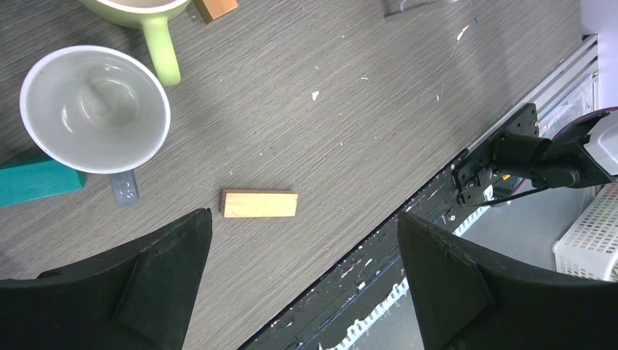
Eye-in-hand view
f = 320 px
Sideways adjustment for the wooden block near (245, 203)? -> 5.8 cm left
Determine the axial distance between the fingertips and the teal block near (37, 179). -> approx. 5.3 cm
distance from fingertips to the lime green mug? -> approx. 13.0 cm
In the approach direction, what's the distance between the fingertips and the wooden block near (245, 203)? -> approx. 9.2 cm
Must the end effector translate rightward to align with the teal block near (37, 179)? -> no
